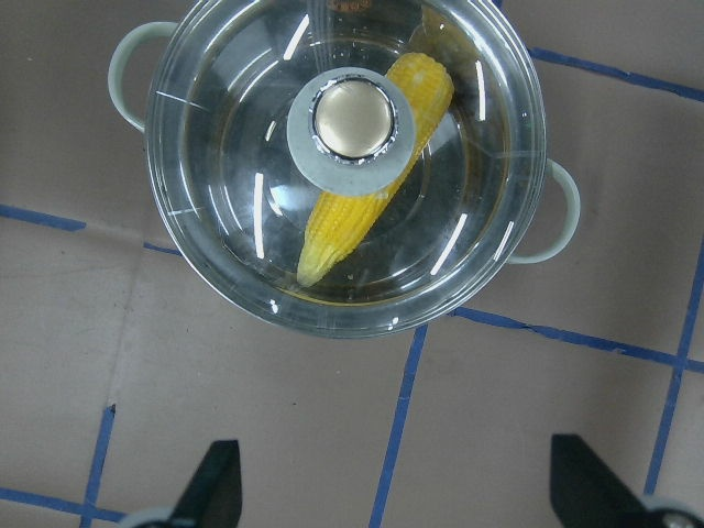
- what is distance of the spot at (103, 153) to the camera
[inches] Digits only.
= 17.0
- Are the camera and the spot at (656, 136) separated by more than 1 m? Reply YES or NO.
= NO.
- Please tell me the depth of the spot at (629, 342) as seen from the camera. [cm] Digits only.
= 45.4
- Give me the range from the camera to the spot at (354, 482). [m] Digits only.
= 0.445
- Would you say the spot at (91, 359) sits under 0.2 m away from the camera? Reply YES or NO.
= NO.
